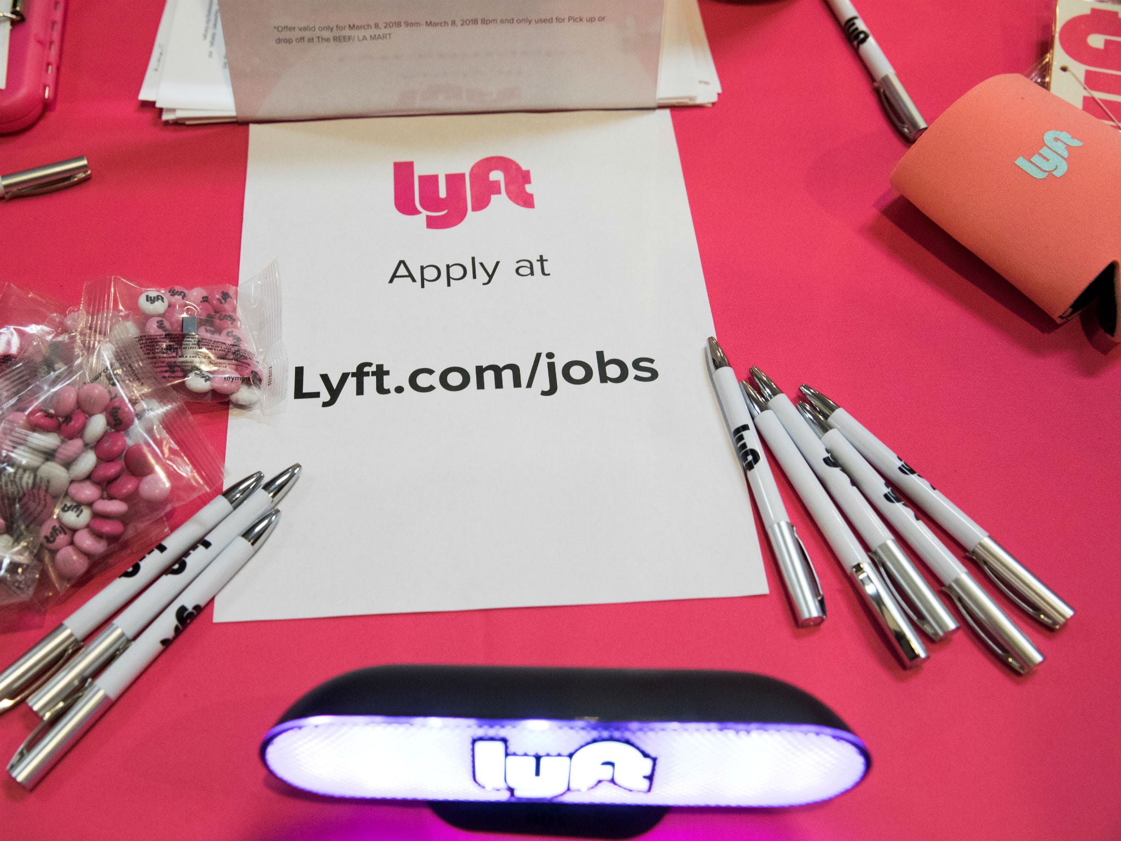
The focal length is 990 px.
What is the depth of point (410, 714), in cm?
31.2
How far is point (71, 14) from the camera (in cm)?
57.3
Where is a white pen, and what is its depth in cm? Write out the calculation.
Position in the image: (766, 494)
Opposite edges: (710, 337), (815, 623)
Span in pixels = √((815 − 710)² + (623 − 337)²) = 305 px
Actual span ≈ 12.7 cm
Distance = focal length × actual span / span in pixels = 990 × 12.7 / 305 = 41.2 cm
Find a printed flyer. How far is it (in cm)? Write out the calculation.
Position in the image: (489, 371)
Opposite edges: (394, 120), (574, 600)
Span in pixels = √((574 − 394)² + (600 − 120)²) = 513 px
Actual span ≈ 23.4 cm
Distance = focal length × actual span / span in pixels = 990 × 23.4 / 513 = 45.2 cm
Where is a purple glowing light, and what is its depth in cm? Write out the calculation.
Position in the image: (567, 760)
Opposite edges: (263, 752), (863, 765)
Span in pixels = √((863 − 263)² + (765 − 752)²) = 600 px
Actual span ≈ 19.5 cm
Distance = focal length × actual span / span in pixels = 990 × 19.5 / 600 = 32.2 cm
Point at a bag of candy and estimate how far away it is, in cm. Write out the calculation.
Position in the image: (198, 334)
Opposite edges: (82, 300), (286, 361)
Span in pixels = √((286 − 82)² + (361 − 300)²) = 213 px
Actual span ≈ 9.6 cm
Distance = focal length × actual span / span in pixels = 990 × 9.6 / 213 = 44.6 cm
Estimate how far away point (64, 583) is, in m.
0.386
